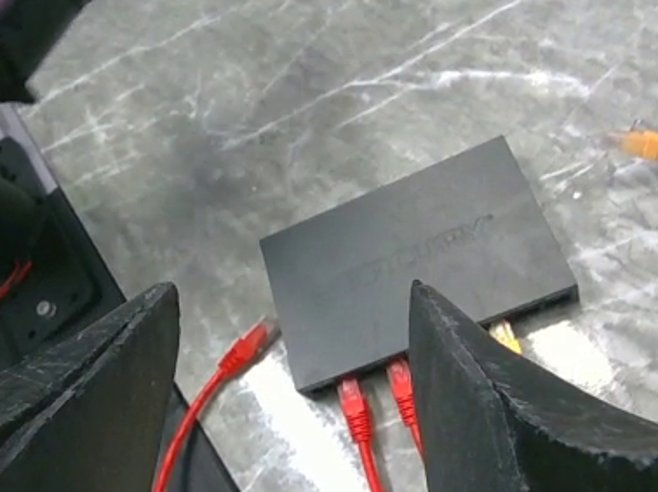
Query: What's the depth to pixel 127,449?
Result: 0.110 m from the camera.
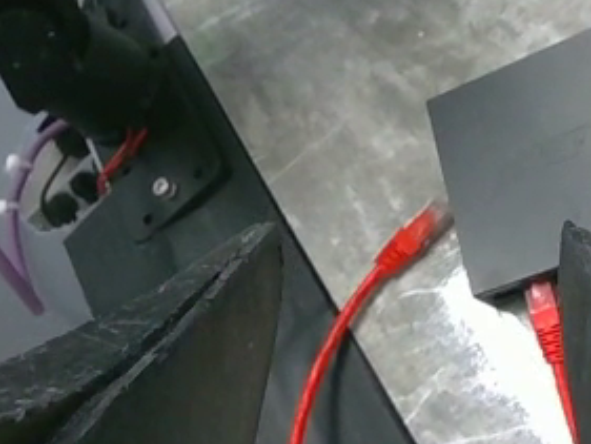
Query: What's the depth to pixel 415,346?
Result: 0.383 m from the camera.
